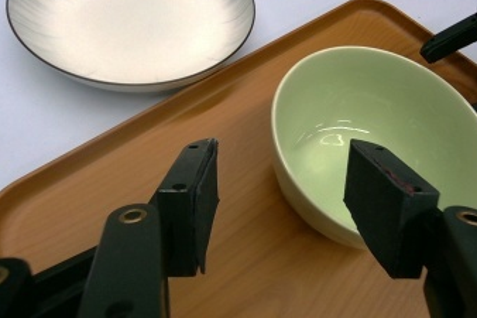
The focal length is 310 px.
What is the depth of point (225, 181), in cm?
20.3
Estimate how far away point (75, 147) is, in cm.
20.1
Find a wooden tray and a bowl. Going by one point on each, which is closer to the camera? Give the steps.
Wooden tray: at (282, 273), depth ≈ 18.0 cm
Bowl: at (133, 34), depth ≈ 25.1 cm
Comparison: 18.0 < 25.1
Closer to the camera: wooden tray
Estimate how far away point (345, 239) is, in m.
0.155
